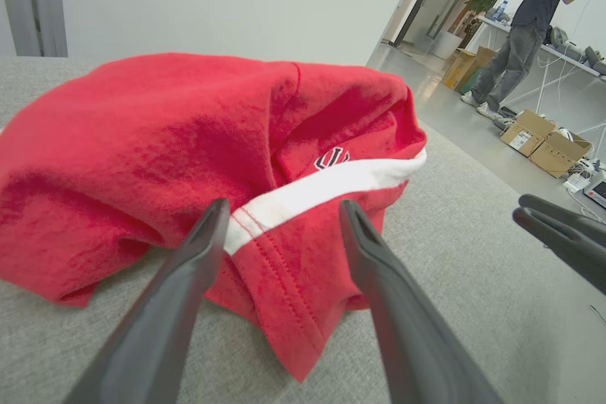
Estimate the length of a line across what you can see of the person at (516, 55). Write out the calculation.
Actual size ≈ 28.5 cm
Edges: (502, 46), (531, 64)
Size in the image = √((531 − 502)² + (64 − 46)²) = 34 px
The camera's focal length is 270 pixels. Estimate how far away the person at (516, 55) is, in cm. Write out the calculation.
Depth = focal length × actual size / size in the image = 270 × 28.5 / 34 = 226.3 cm
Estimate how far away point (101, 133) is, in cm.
8.1
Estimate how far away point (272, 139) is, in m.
0.115
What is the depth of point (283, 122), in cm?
11.1
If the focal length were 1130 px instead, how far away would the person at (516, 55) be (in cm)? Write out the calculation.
Depth = focal length × actual size / size in the image = 1130 × 28.5 / 34 = 947.2 cm
